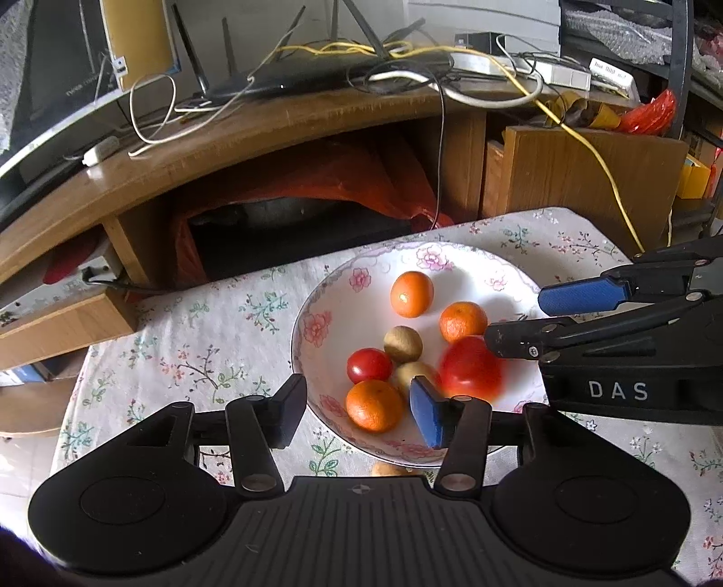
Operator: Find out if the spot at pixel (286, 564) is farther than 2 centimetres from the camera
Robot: yes
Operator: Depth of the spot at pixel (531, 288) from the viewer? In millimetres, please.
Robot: I'd estimate 226 millimetres.
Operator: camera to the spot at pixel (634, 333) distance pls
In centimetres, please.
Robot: Depth: 8.8 centimetres.
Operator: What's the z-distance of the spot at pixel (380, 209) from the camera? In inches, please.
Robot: The spot at pixel (380, 209) sits about 14.8 inches away.
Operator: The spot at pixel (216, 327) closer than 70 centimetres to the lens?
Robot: yes
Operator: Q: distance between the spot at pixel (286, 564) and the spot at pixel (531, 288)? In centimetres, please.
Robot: Somewhere around 23.7 centimetres.
